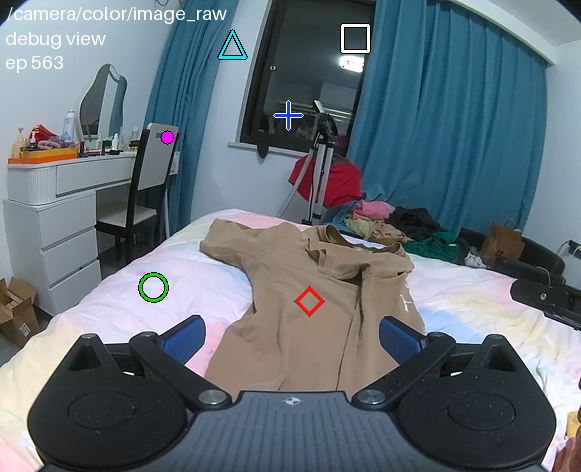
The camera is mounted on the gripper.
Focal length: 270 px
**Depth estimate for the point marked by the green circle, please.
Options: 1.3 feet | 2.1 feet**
1.3 feet

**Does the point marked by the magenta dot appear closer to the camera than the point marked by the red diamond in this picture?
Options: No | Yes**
No

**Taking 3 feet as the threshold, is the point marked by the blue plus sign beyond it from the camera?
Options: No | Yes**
Yes

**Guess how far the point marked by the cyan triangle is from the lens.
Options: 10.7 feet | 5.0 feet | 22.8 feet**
5.0 feet

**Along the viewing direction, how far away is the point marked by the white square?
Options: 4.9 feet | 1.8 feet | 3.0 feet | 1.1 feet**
4.9 feet

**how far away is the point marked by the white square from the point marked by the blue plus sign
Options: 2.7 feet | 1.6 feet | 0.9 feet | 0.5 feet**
2.7 feet

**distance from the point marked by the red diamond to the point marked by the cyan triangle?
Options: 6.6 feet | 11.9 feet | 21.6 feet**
6.6 feet

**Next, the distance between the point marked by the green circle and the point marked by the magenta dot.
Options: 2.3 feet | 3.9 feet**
3.9 feet

